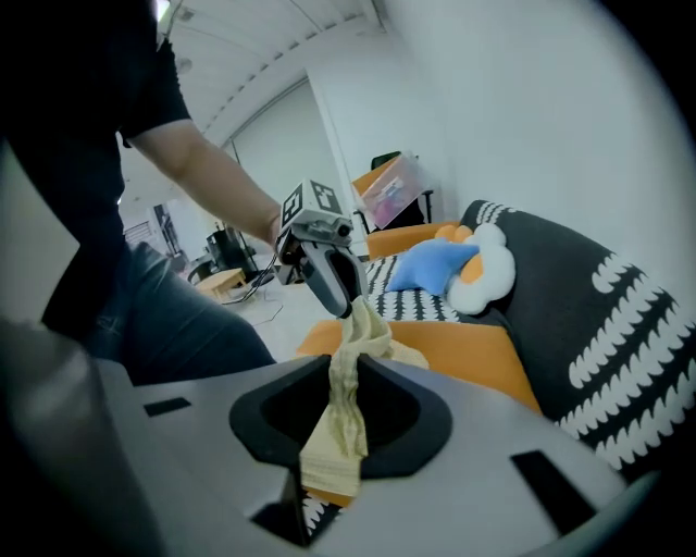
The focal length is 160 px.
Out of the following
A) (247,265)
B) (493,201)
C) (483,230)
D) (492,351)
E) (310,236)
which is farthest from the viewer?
(247,265)

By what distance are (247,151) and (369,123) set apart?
6.514 ft

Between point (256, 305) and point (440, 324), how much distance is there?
79.15 inches

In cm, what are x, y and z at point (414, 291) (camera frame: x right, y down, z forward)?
(26.4, 6.0, 61.1)

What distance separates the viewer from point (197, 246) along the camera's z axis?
3007mm

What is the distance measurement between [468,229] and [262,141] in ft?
9.182

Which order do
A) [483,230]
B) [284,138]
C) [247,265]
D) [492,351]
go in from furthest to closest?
[247,265] → [284,138] → [483,230] → [492,351]

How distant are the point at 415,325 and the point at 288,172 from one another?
95.29 inches

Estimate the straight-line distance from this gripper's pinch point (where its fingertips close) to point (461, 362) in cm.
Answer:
27.4

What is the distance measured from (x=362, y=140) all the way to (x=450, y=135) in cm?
92.9

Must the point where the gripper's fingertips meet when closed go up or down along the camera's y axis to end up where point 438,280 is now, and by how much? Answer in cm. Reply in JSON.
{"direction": "up", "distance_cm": 3.9}

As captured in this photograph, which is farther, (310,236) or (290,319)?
(290,319)

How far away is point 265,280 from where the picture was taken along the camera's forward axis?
252.2 centimetres

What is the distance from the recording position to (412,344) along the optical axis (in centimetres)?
31.4

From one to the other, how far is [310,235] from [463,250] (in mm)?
541

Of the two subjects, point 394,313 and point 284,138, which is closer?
point 394,313

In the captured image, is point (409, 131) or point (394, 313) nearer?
point (394, 313)

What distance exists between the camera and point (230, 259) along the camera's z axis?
2.520m

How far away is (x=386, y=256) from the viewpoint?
1.020m

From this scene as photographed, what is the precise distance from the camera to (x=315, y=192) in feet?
0.672

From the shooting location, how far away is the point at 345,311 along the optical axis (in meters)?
0.167

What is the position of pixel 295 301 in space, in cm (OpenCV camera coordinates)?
(-53.9, 27.4, 166.1)

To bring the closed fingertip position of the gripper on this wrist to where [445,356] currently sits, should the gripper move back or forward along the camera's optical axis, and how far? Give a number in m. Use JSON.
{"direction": "forward", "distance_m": 0.159}

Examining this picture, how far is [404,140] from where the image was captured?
128.5cm

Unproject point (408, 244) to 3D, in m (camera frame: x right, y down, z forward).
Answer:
(0.365, -0.187, 0.934)

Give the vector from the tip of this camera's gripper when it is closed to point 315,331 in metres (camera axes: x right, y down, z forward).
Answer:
(-0.078, 0.100, 0.328)

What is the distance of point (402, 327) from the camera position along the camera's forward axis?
14.11 inches
